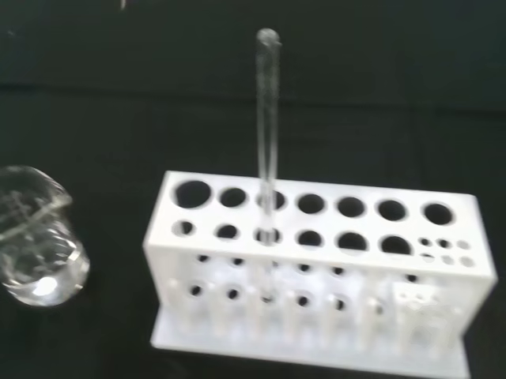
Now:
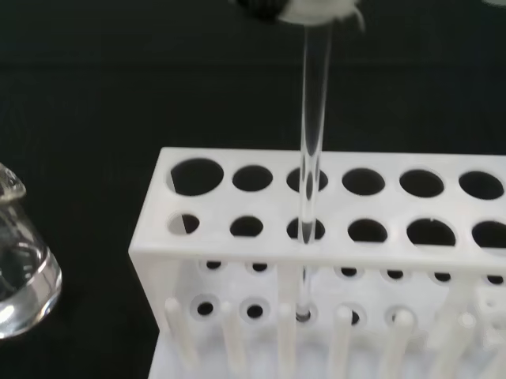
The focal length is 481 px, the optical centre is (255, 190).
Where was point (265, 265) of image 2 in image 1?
[240, 260]
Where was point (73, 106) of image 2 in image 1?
[94, 126]
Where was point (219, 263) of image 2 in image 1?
[207, 257]
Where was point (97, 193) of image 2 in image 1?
[114, 198]
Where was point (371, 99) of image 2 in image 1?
[336, 130]
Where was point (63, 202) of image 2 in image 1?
[87, 205]
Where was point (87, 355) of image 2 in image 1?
[107, 321]
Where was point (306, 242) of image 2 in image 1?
[267, 244]
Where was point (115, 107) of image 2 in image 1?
[129, 128]
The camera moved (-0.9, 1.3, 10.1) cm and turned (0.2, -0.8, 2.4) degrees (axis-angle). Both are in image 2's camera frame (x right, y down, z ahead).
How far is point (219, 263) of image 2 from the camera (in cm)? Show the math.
Same point in image 1: (207, 257)
Lens distortion: small
Without the rotation = (207, 257) rotated by (-0.2, 0.8, -2.4) degrees = (217, 260)
Disparity in y = 260 - 263 = -3 px, too small to triangulate
Depth by eye ≈ 31.7 cm
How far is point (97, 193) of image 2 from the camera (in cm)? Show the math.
Same point in image 1: (114, 198)
Lens distortion: small
Without the rotation = (114, 198) rotated by (-0.2, 0.8, -2.4) degrees = (122, 205)
Disparity in x = 122 - 97 = 25 px
Pixels from centre = 122 - 255 = -133 px
Depth = (focal length * move right - pixels from centre * move ahead) / disparity = (481 * (-0.9) - (-133) * 10.1) / 25 = (-432.9 - (-1343.3)) / 25 = 910.4 / 25 = 36.4 cm
